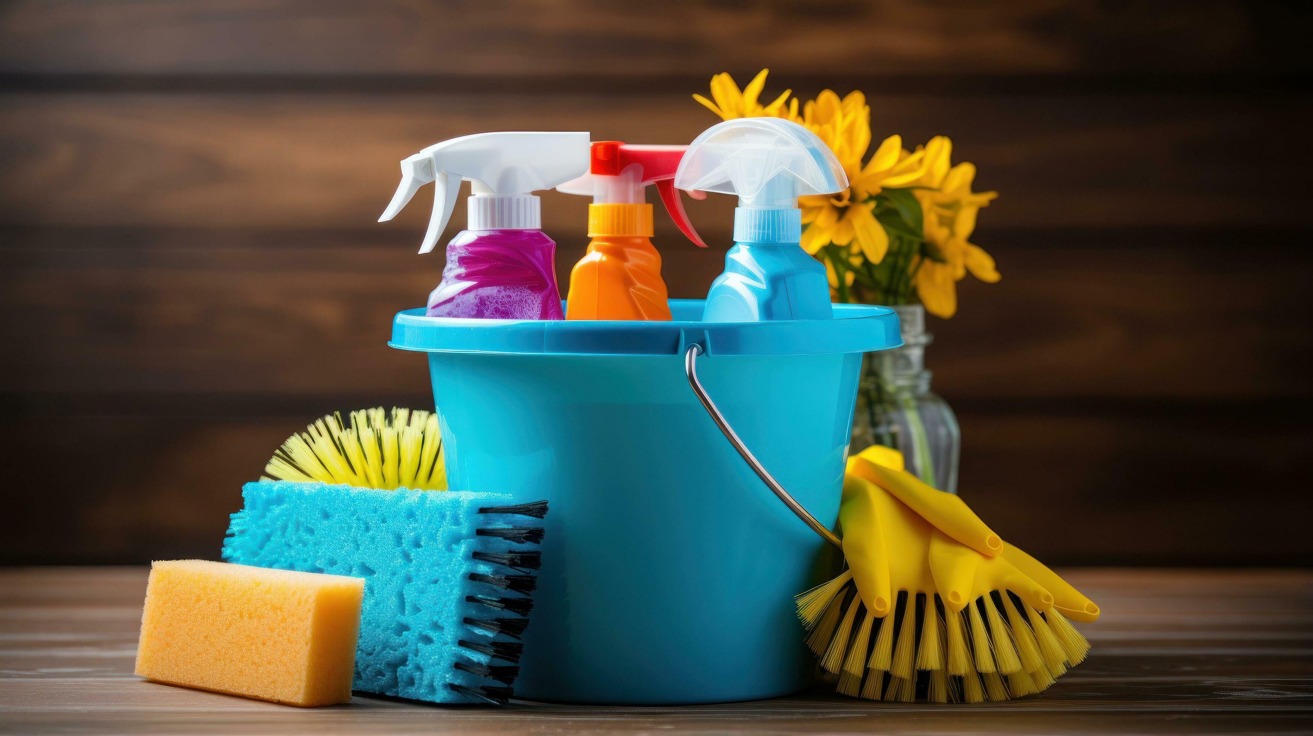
range to the blue plastic bucket = 92.7 cm.
the spray nozzle at (489, 176) camera distance = 97.8 cm.
the blue sponge at (410, 578) distance to camera = 93.6 cm.
the spot at (541, 161) distance to camera = 97.9 cm.
